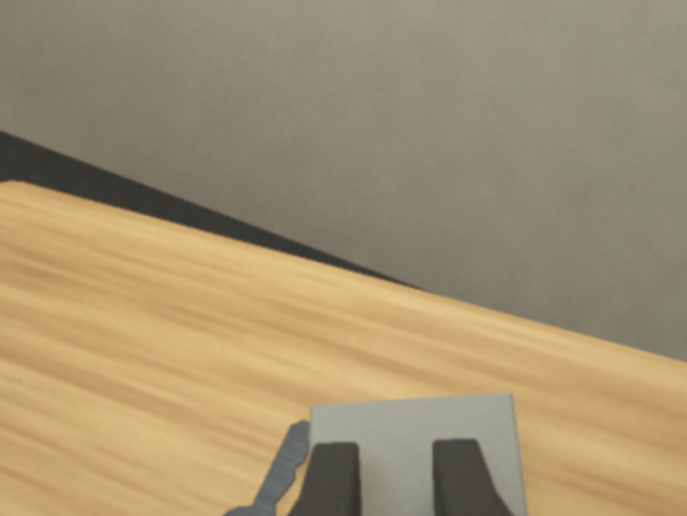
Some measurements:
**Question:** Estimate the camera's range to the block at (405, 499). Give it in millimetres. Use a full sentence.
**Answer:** The camera sees the block at (405, 499) at a depth of 119 millimeters.

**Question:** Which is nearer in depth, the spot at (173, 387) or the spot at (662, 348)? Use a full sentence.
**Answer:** Comparing the spot at (173, 387) with the spot at (662, 348), the nearer to the camera is the spot at (173, 387).

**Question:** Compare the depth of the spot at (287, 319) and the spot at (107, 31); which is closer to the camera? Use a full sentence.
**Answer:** Of the spot at (287, 319) and the spot at (107, 31), the camera is closer to the spot at (287, 319).

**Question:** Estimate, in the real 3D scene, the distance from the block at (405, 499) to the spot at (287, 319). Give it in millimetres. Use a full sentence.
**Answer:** As the crow flies, the block at (405, 499) to the spot at (287, 319) is 86 millimeters.

